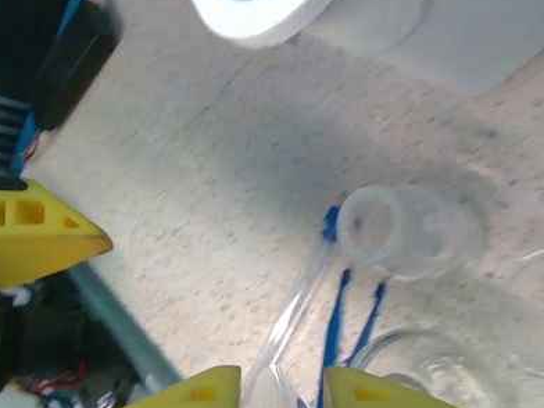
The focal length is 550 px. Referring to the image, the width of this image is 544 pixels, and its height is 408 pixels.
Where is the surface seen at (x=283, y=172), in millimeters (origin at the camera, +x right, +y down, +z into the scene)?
(8, -22, 381)

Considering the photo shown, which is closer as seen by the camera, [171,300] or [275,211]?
[275,211]

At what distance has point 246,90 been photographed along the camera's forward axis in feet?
1.376

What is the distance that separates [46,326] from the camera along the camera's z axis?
0.474 m

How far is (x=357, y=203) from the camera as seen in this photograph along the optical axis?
0.242 m

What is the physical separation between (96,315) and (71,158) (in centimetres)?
18.8

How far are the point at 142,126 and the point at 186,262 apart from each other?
15.0 centimetres

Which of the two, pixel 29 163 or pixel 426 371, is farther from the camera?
pixel 29 163

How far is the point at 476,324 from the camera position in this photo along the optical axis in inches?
10.84

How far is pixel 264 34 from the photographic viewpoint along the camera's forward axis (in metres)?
0.163

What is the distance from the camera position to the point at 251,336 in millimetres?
378

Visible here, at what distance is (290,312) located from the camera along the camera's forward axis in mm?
357

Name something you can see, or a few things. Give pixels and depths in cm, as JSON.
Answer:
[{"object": "blue-capped tube", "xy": [286, 322], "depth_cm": 35.9}]

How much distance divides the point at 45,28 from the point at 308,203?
497 millimetres

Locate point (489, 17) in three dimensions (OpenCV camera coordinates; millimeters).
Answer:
(89, -76, 219)

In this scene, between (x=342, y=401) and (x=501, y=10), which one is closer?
(x=342, y=401)

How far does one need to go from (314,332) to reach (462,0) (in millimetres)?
217

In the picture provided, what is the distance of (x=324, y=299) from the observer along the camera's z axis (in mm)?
342
